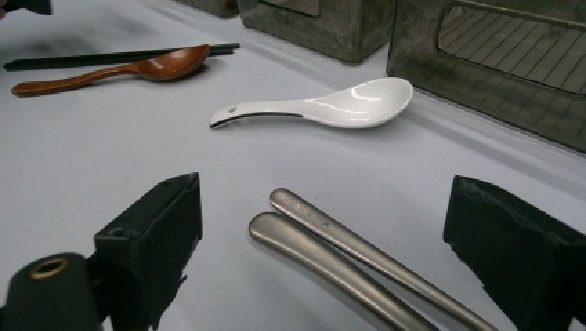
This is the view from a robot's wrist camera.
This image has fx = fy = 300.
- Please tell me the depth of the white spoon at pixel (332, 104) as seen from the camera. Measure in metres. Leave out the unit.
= 0.196
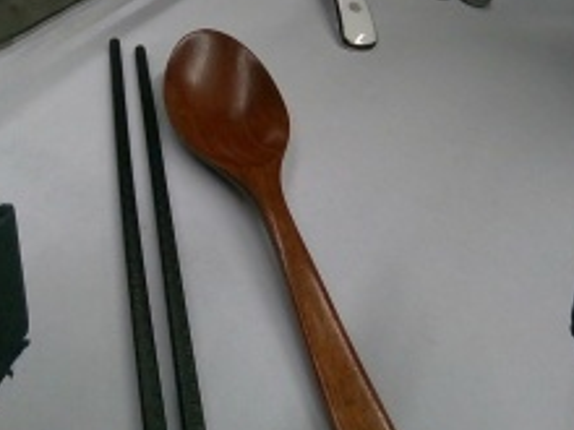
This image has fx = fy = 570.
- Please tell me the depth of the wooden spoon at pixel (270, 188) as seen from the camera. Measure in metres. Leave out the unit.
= 0.173
